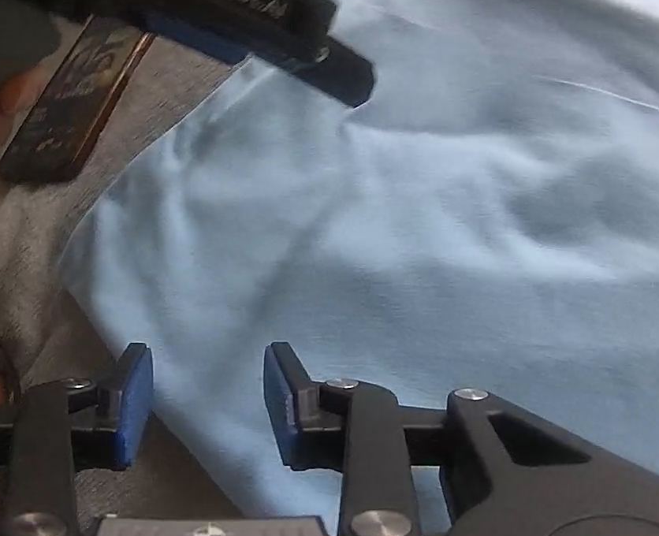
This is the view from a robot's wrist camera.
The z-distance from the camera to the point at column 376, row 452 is 8.2 cm.
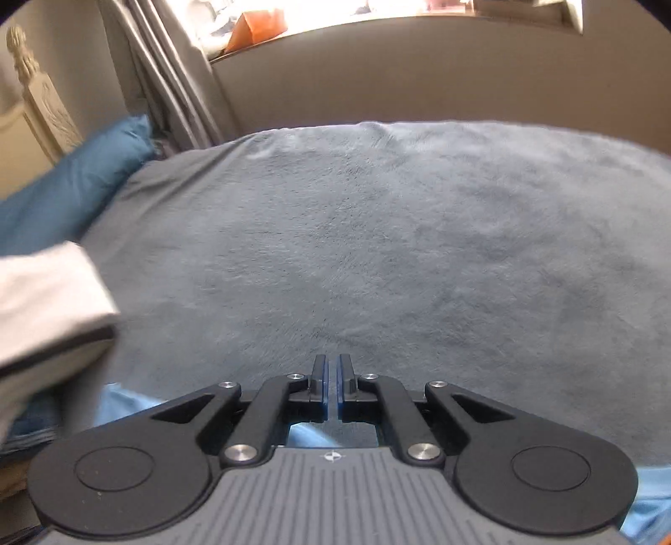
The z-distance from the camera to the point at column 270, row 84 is 102.2 cm.
